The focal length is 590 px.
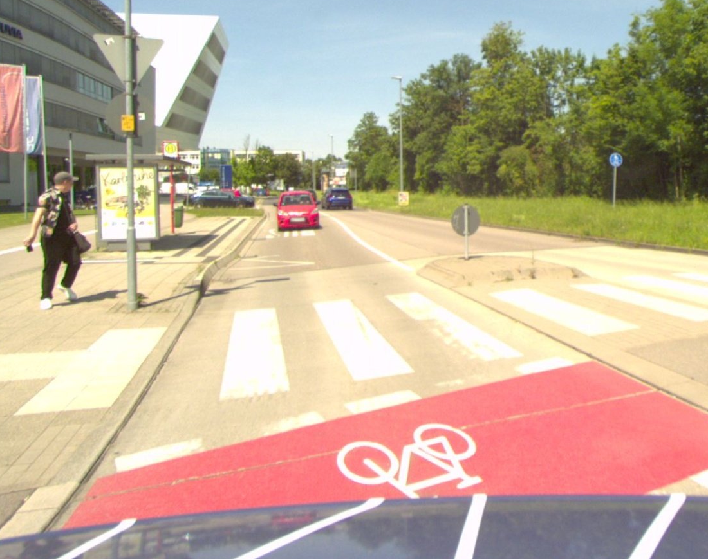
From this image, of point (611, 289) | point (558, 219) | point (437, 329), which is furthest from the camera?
point (558, 219)

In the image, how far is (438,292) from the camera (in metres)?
9.28

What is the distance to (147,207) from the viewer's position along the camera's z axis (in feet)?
50.9

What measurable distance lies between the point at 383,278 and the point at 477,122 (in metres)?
47.2

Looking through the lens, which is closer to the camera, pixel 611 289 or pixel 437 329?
pixel 437 329

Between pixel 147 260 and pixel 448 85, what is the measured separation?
5745 cm

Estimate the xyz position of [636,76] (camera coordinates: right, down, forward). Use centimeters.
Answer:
(1556, -1099, 2863)

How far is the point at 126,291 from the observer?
10554 mm

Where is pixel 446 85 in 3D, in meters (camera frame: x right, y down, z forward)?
(11.08, -22.48, 65.39)

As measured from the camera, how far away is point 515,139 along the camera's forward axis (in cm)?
4698

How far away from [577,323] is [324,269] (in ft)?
24.6

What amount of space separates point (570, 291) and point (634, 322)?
2.23m

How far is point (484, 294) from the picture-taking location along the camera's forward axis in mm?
8850

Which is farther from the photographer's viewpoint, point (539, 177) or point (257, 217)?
point (539, 177)

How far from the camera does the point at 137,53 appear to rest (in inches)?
324

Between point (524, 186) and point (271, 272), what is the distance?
1532 inches

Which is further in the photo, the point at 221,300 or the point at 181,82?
the point at 181,82

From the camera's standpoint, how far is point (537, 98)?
144ft

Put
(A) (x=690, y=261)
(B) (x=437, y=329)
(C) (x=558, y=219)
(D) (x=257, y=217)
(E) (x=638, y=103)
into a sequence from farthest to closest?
1. (D) (x=257, y=217)
2. (E) (x=638, y=103)
3. (C) (x=558, y=219)
4. (A) (x=690, y=261)
5. (B) (x=437, y=329)

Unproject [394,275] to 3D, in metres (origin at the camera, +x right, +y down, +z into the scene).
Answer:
(0.94, -0.08, 11.70)

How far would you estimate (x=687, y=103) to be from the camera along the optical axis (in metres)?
24.4

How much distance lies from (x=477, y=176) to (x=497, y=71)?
423 inches

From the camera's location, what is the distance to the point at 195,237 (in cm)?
2149
